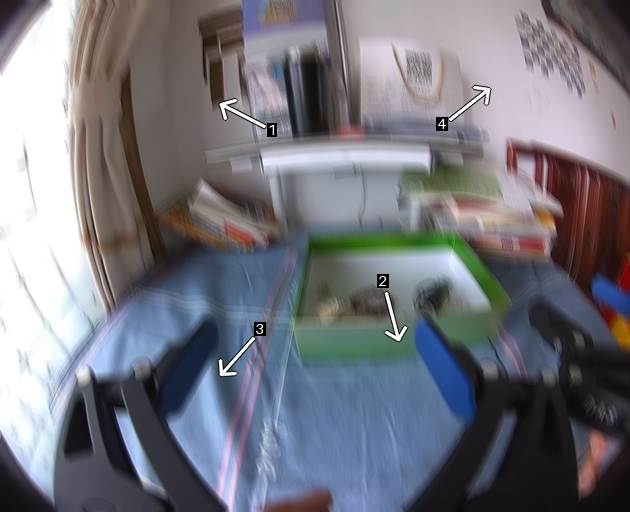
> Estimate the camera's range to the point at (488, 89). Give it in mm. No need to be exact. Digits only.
430
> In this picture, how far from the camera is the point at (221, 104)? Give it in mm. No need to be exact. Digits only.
530
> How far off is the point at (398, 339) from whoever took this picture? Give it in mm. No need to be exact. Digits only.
253
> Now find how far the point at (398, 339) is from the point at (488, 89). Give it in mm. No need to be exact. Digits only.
698
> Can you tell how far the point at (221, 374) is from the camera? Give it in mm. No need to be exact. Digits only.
267
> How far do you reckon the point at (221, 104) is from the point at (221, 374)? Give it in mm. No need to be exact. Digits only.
624
